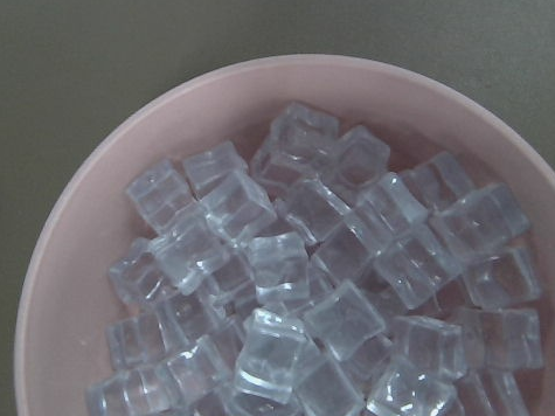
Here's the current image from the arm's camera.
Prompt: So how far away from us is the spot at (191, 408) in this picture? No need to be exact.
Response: 22 centimeters or so.

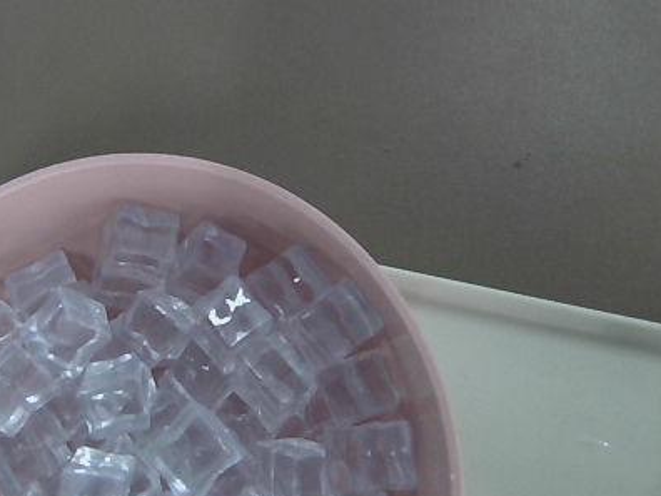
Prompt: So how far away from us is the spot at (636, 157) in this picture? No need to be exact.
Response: 33 centimeters or so.

